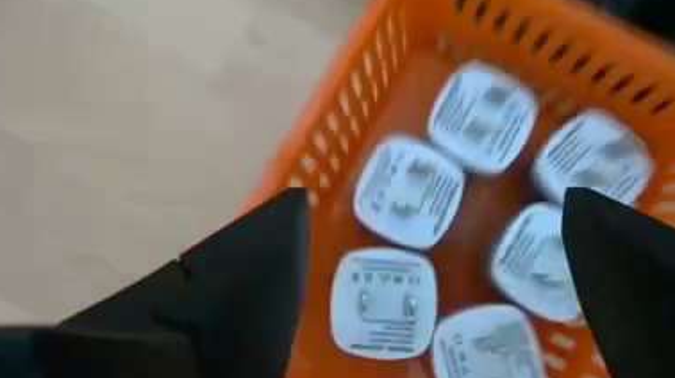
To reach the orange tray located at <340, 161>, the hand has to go left.
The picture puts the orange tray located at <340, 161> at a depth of nineteen centimetres.
